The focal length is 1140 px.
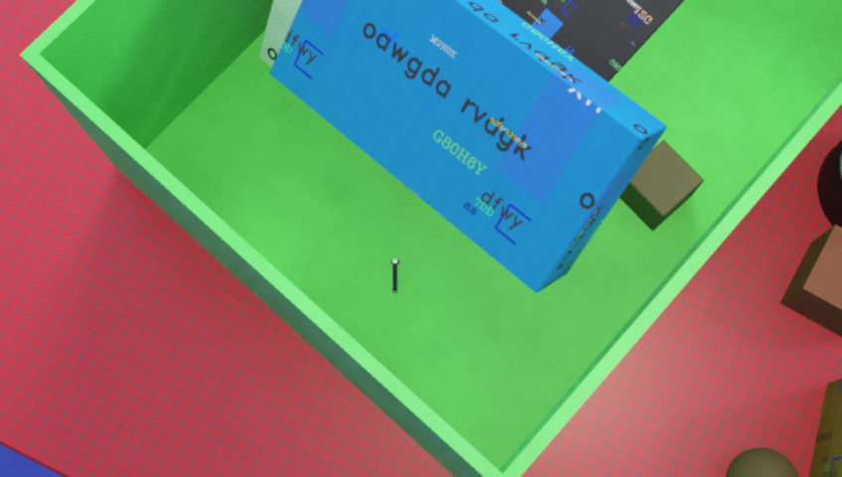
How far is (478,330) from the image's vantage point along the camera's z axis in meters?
0.667

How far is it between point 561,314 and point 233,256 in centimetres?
21.5

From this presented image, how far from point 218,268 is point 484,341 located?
16.4 centimetres

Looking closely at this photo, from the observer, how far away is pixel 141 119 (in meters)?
0.664

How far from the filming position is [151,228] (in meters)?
0.686

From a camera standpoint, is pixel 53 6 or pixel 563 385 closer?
pixel 563 385

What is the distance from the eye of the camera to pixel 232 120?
700mm

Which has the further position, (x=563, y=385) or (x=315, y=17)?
(x=563, y=385)

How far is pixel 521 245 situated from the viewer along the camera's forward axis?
52.9cm

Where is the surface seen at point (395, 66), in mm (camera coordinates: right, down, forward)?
(-12, -82, 541)

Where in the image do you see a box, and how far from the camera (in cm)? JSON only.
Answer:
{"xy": [474, 119], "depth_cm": 52.6}

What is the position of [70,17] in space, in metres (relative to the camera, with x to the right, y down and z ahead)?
(-0.166, -0.104, 0.536)

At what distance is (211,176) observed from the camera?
0.691 metres

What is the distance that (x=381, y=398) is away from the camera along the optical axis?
0.574 meters

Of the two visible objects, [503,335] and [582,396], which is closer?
[582,396]

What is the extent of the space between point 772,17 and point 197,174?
37.3 cm

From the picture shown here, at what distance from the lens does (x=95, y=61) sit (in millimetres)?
577

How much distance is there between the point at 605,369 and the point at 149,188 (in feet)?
0.880
